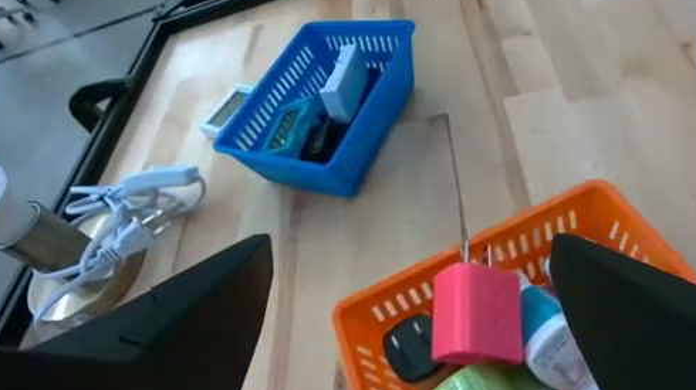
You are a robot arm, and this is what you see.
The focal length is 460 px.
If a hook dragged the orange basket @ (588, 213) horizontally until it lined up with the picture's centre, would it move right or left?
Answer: Left
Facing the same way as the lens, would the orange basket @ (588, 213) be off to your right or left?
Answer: Right
